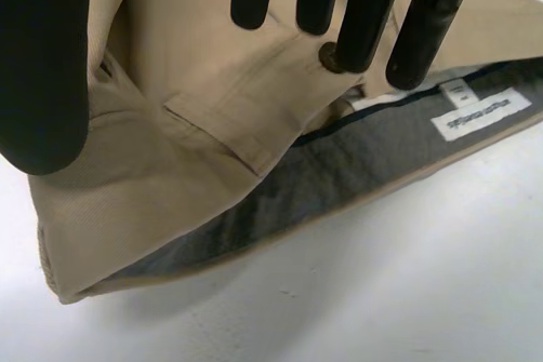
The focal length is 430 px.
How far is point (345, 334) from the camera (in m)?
0.179
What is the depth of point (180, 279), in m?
0.177
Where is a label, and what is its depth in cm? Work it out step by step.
Position in the image: (478, 114)
Opposite edges: (477, 101), (486, 126)
Size in pixels = √((486 - 477)² + (126 - 101)²) = 27 px
Physical size ≈ 1.7 cm
Distance = focal length × physical size / size in pixels = 430 × 1.7 / 27 = 27.1 cm
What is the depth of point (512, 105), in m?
0.269
